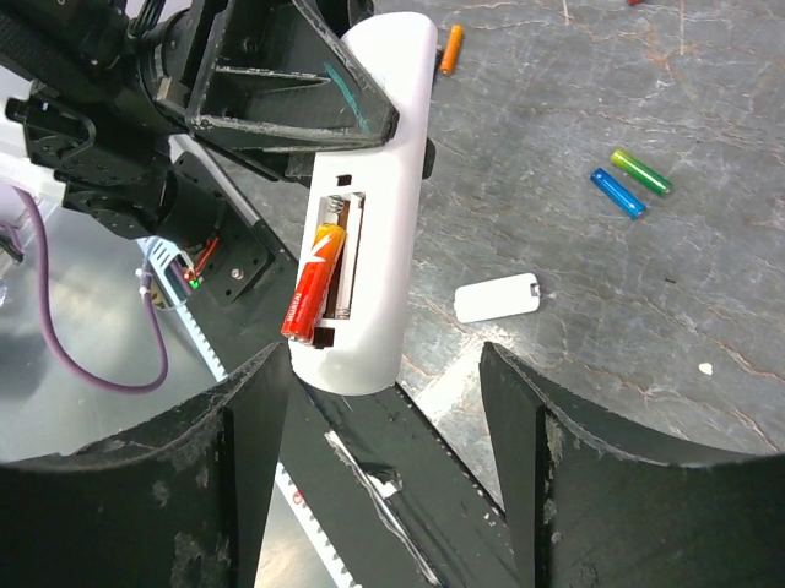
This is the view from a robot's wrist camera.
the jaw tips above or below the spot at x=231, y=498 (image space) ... above
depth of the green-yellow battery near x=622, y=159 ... 31.8 centimeters
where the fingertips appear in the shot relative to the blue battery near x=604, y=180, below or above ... below
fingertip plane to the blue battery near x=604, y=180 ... 18.0 centimeters
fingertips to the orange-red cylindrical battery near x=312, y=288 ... 3.4 centimeters
